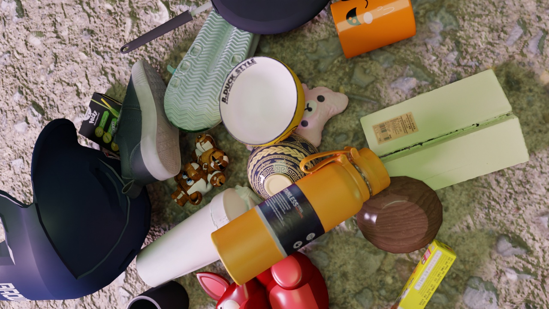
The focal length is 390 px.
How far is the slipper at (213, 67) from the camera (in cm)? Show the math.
Opposite edges: (231, 25), (181, 129)
Physical size across the view ≈ 18.0 cm
Size in the image = √((231 - 181)² + (129 - 25)²) = 115 px
Distance = focal length · physical size / size in the image = 390 · 18.0 / 115 = 61.0 cm
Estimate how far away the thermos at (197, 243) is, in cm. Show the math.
Opposite edges: (143, 281), (259, 197)
Physical size across the view ≈ 22.3 cm
Size in the image = √((259 - 143)² + (281 - 197)²) = 143 px
Distance = focal length · physical size / size in the image = 390 · 22.3 / 143 = 60.8 cm
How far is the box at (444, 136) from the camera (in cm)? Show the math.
Opposite edges: (370, 149), (507, 99)
Physical size across the view ≈ 19.9 cm
Size in the image = √((507 - 370)² + (149 - 99)²) = 146 px
Distance = focal length · physical size / size in the image = 390 · 19.9 / 146 = 53.2 cm
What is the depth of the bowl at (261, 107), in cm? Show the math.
Opposite edges: (260, 56), (260, 146)
Physical size across the view ≈ 12.4 cm
Size in the image = 146 - 56 = 90 px
Distance = focal length · physical size / size in the image = 390 · 12.4 / 90 = 53.7 cm
